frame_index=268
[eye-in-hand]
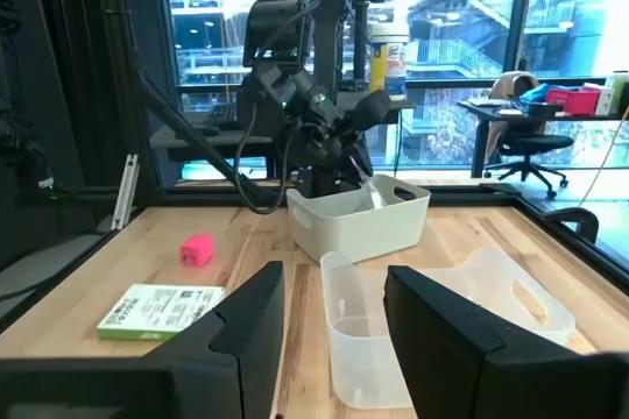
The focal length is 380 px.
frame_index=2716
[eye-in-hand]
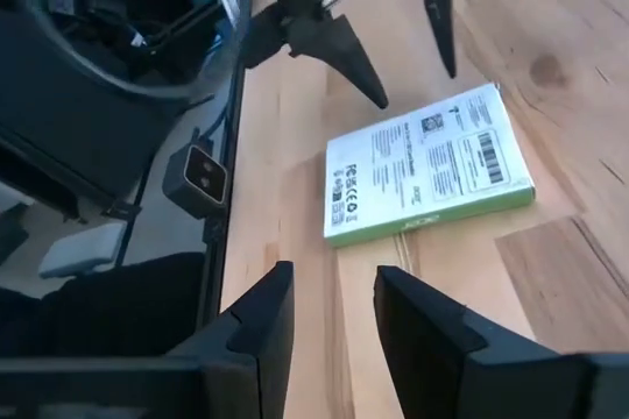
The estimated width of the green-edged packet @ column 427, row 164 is 11.6 cm.
